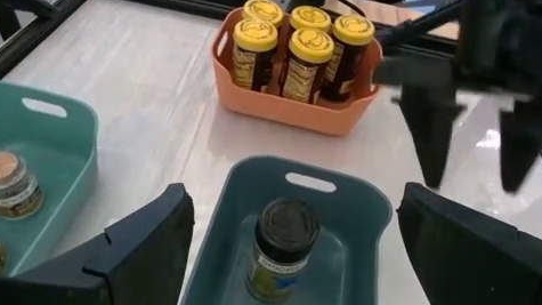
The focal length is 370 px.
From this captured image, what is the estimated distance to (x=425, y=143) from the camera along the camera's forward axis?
0.295 m

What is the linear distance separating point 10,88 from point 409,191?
384 millimetres

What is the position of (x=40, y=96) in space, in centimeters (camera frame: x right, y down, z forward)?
(-22.2, -5.4, 34.5)

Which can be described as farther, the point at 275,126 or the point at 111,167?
the point at 275,126

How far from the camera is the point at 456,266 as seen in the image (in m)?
0.081

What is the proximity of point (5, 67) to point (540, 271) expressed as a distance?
0.565 meters

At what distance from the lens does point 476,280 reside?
7.5cm

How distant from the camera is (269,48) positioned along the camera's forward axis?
409mm

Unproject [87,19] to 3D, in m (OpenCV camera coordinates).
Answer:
(-0.286, -0.206, 0.556)

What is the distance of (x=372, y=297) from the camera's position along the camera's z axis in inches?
11.77

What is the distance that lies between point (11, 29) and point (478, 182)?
696mm

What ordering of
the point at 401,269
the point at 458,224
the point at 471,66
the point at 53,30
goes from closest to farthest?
the point at 458,224 → the point at 471,66 → the point at 401,269 → the point at 53,30

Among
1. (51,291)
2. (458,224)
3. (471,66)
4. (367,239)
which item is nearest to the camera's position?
(51,291)

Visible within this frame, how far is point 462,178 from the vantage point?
464 mm

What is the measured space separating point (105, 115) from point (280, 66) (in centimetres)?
22.7

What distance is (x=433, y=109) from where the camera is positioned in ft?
0.919

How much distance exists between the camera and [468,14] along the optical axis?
262mm

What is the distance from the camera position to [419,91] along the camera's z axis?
274 millimetres

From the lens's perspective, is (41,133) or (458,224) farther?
(41,133)

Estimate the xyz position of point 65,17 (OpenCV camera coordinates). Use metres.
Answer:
(-0.316, -0.207, 0.549)

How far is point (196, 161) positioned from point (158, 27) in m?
0.275

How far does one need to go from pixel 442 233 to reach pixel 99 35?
0.572 metres

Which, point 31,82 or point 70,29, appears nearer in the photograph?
point 31,82
